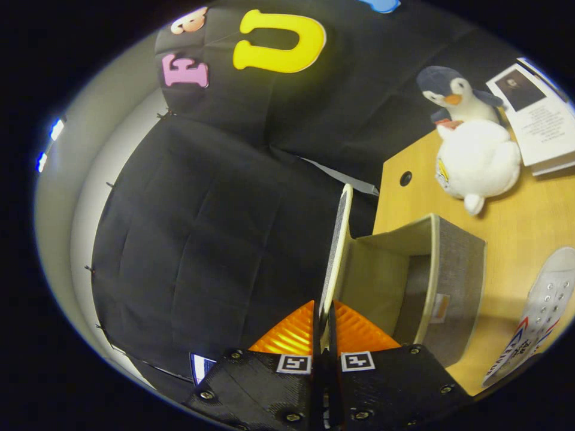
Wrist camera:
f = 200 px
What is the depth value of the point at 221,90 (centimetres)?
Roughly 72.5 centimetres.

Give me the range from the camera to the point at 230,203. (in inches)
Depth: 39.9 inches.

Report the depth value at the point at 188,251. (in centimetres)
The camera is 91.2 centimetres from the point at 188,251.

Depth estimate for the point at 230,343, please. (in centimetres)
Looks like 76.0 centimetres.

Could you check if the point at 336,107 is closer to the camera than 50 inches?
yes

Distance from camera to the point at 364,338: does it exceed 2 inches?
yes

